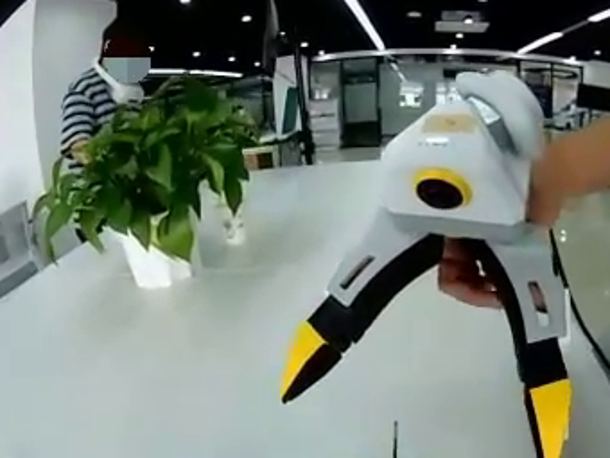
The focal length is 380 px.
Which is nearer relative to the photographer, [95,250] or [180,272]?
[180,272]

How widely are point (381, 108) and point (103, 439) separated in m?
6.15

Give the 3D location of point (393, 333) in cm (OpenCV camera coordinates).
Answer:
(9.8, 11.6, 40.4)

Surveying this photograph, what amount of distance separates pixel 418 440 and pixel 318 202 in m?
0.84

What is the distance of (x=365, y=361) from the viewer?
0.36 m

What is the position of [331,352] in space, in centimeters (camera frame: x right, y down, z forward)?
(1.4, 7.2, 21.2)

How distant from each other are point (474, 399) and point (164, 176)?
1.426 feet

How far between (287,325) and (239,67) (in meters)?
5.69

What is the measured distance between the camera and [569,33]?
4.21 m

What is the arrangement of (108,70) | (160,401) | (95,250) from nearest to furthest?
(160,401)
(95,250)
(108,70)

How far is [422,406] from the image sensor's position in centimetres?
28.8

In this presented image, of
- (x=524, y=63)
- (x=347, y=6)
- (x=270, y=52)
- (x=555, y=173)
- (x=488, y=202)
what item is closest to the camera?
(x=488, y=202)

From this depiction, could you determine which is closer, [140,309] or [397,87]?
[140,309]

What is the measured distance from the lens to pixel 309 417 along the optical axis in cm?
30.0

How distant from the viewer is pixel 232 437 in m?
0.29

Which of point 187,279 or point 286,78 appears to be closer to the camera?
point 187,279

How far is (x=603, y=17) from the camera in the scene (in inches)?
129.82

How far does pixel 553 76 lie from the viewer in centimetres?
488.9

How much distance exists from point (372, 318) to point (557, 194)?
5.91 inches

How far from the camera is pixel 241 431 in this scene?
11.60 inches

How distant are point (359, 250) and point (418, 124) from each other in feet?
0.28

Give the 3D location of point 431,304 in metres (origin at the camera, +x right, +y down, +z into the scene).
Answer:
(0.158, 0.094, 0.451)

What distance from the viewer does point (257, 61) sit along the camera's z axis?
17.539 feet
